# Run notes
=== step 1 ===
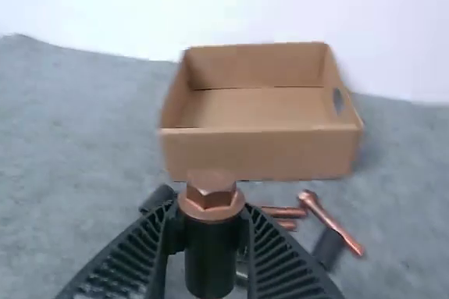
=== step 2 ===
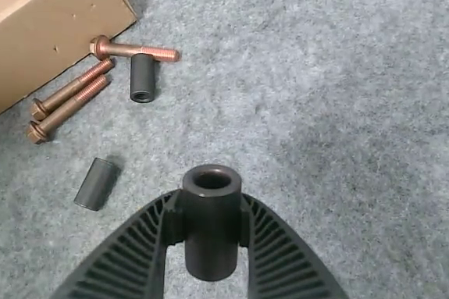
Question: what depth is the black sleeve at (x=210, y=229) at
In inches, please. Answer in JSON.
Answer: {"result_in": 4.6}

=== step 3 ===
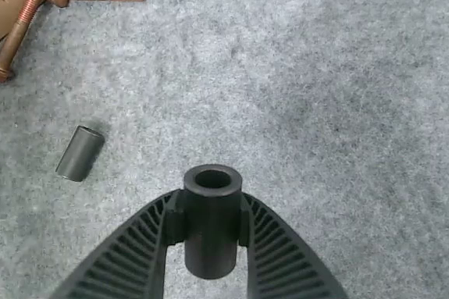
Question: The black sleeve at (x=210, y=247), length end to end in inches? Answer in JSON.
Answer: {"result_in": 1.7}

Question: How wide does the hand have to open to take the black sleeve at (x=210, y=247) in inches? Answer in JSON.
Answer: {"result_in": 0.8}

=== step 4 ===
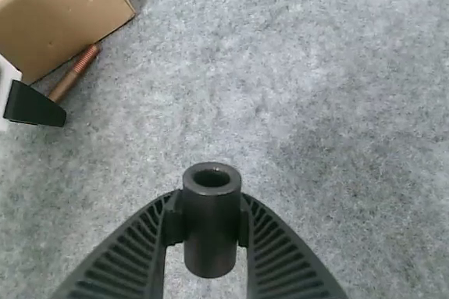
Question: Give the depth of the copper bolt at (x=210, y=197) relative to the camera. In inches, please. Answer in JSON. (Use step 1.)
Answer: {"result_in": 4.4}

